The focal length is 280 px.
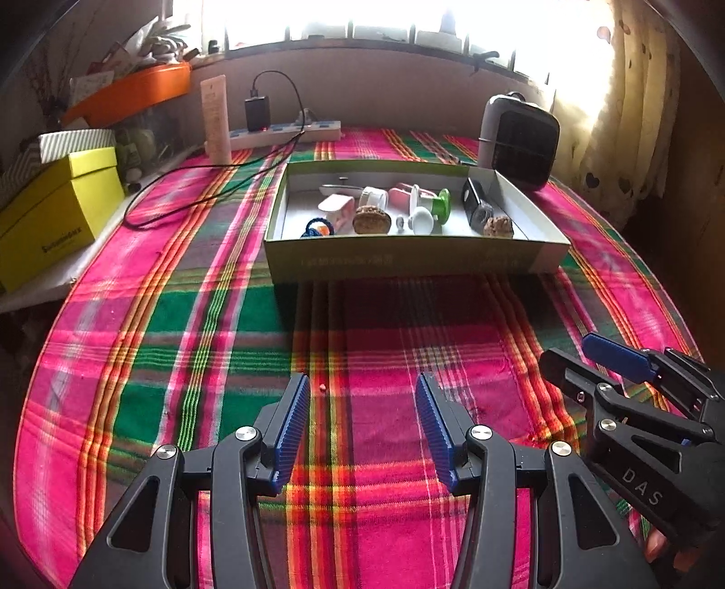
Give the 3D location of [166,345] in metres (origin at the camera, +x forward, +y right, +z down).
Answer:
(0.147, -0.126, 0.024)

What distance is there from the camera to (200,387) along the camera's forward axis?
13.2cm

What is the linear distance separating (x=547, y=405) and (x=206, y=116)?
494mm

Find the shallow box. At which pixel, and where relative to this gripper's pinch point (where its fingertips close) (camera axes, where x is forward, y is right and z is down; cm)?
[408, 262], offset (5.7, 3.1, -6.5)

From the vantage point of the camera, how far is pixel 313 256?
0.575 feet

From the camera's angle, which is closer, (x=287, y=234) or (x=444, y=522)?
(x=444, y=522)

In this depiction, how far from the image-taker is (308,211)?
0.810 ft

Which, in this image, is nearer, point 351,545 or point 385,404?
point 351,545

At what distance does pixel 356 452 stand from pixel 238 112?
67.5 centimetres

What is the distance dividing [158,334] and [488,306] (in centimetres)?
22.7

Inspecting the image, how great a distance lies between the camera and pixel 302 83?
452 mm

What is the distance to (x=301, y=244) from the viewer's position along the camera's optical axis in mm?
168

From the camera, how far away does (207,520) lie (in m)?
0.09

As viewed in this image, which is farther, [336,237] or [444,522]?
[336,237]

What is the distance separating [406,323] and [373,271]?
0.146 feet

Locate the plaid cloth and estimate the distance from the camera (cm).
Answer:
(363,326), 16.5 cm

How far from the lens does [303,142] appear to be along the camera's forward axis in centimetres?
41.0

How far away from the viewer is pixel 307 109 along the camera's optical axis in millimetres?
423

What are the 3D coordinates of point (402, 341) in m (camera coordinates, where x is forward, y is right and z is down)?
(0.159, 0.023, 0.019)
